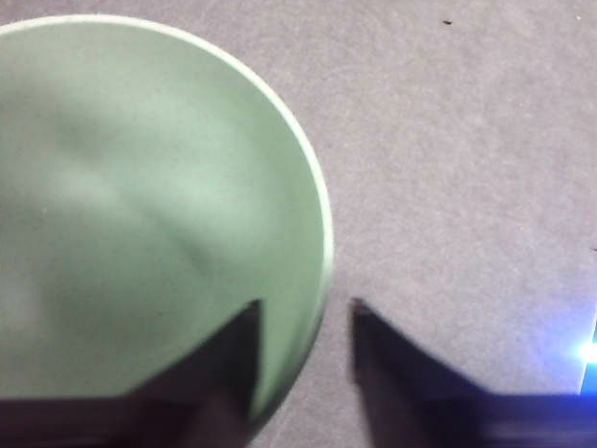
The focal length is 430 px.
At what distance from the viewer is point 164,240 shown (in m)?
0.205

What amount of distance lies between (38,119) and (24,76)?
18mm

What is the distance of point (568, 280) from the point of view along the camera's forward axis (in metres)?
0.246

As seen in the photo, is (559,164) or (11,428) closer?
(11,428)

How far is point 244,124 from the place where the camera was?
16.2 centimetres

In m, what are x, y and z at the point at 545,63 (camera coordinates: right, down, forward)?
(0.157, -0.102, 0.275)

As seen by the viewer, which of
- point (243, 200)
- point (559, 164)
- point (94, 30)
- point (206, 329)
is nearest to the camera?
point (94, 30)

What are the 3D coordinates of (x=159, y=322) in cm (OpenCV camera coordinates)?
(-6.3, 4.5, 19.9)

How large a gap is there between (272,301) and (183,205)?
68 mm

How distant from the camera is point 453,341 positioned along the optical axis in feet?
0.781

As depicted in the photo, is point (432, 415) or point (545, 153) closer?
point (432, 415)

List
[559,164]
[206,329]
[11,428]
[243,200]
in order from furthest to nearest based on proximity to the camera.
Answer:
[559,164]
[206,329]
[243,200]
[11,428]

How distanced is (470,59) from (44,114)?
23.9cm

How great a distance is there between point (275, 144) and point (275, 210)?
2.5cm

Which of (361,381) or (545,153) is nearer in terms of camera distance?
(361,381)

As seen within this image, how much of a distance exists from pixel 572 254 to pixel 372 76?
0.520 ft

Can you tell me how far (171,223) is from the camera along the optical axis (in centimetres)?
20.2

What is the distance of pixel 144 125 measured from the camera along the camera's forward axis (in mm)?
180

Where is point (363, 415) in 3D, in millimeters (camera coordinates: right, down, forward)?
(34, 102, 230)

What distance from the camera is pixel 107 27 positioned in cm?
14.8

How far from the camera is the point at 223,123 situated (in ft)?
0.552

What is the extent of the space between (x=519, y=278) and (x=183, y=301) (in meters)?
0.185

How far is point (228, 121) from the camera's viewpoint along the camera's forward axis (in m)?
0.166
